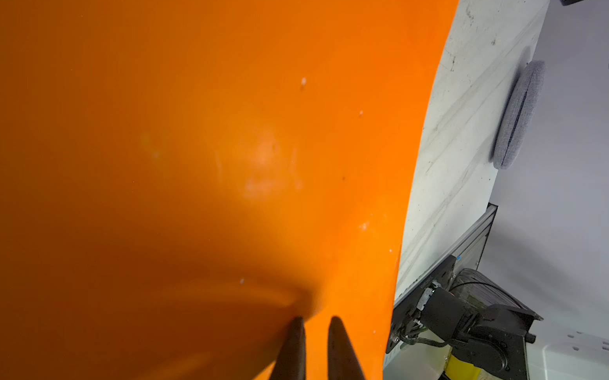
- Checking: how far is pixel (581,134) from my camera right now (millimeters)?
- 420 mm
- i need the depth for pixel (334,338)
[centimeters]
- 8.0 cm
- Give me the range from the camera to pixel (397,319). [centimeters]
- 38.0 cm
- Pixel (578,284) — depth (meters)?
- 0.503 m
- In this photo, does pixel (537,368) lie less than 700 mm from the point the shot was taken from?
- yes
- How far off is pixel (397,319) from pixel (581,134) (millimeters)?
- 430 mm
